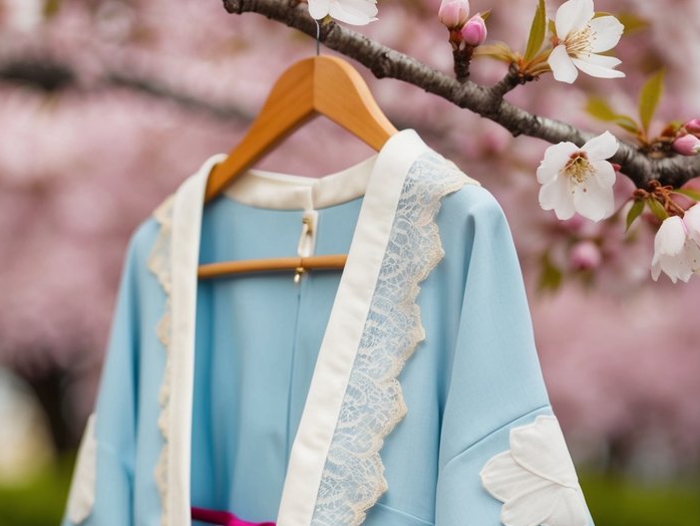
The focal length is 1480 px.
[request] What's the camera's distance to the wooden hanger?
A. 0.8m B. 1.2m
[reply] B
